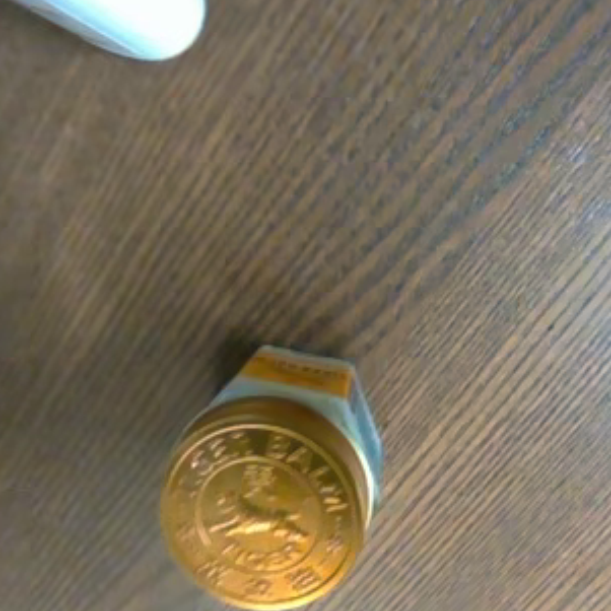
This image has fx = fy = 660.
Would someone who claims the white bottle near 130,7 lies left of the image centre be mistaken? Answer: no
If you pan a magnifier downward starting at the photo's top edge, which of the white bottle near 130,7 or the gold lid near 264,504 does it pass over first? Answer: the white bottle
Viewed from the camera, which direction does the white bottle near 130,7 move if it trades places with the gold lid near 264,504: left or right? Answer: right
